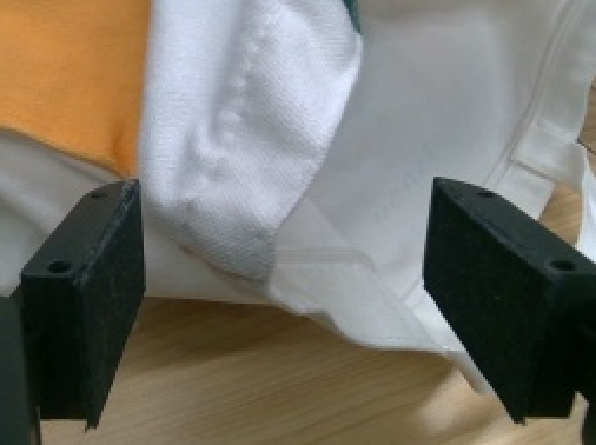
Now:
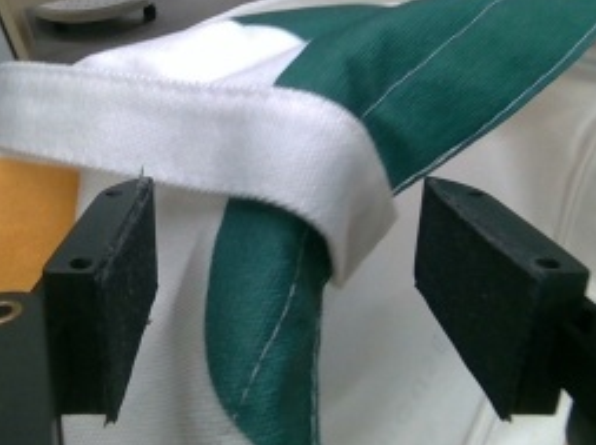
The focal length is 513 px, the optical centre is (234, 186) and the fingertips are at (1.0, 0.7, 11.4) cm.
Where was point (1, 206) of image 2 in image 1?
out of view
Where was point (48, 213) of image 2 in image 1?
out of view
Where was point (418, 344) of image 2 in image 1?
[410, 146]
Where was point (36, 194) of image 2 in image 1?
out of view
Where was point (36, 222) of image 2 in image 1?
out of view
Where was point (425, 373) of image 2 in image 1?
[415, 170]
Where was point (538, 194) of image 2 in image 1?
[521, 59]
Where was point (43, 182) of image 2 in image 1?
out of view
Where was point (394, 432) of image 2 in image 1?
[387, 211]
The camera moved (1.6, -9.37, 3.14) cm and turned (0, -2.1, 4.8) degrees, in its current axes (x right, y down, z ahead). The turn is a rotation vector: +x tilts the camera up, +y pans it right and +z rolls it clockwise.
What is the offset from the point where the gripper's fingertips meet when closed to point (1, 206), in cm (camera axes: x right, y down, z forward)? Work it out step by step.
Match in image 1: out of view, so can't triangulate
Depth ≈ 15.4 cm
Right of the camera = (x − centre x) × depth / focal length = (1 − 234) × 15.4 / 513 = -7.0 cm
Down from the camera = (y − centre y) × depth / focal length = (206 − 186) × 15.4 / 513 = 0.6 cm
Offset = (right, down, depth) − fingertips = (-7.0, 0.6, 15.4) − (1.0, 0.7, 11.4) = (-8.0, -0.1, 4.0) cm
Between the fingers? no
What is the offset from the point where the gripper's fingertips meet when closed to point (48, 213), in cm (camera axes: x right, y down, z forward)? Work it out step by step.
Match in image 1: out of view, so can't triangulate
Depth ≈ 15.9 cm
Right of the camera = (x − centre x) × depth / focal length = (48 − 234) × 15.9 / 513 = -5.8 cm
Down from the camera = (y − centre y) × depth / focal length = (213 − 186) × 15.9 / 513 = 0.8 cm
Offset = (right, down, depth) − fingertips = (-5.8, 0.8, 15.9) − (1.0, 0.7, 11.4) = (-6.8, 0.1, 4.5) cm
Between the fingers? no
